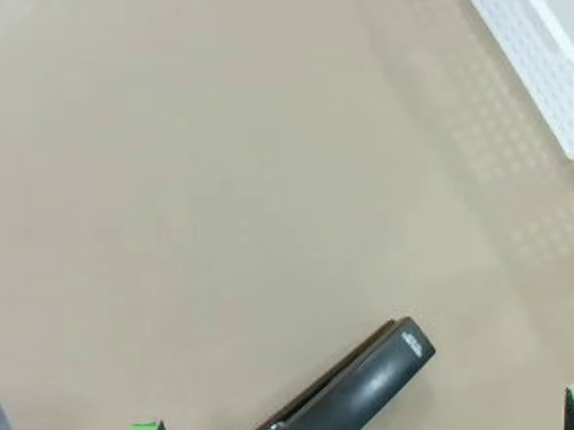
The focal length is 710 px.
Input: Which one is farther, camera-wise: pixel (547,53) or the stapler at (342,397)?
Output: Pixel (547,53) is further away.
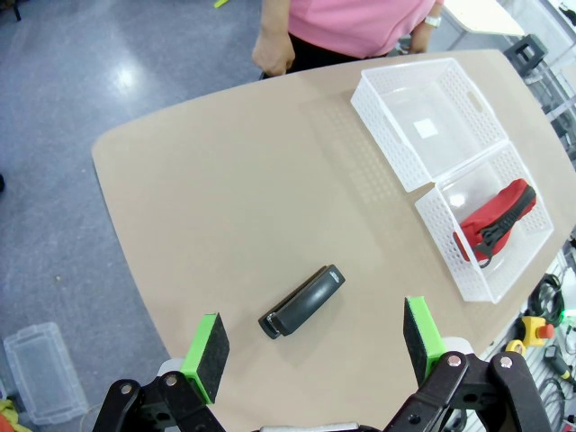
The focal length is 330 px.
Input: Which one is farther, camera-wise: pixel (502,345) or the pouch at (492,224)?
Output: Pixel (502,345) is further away.
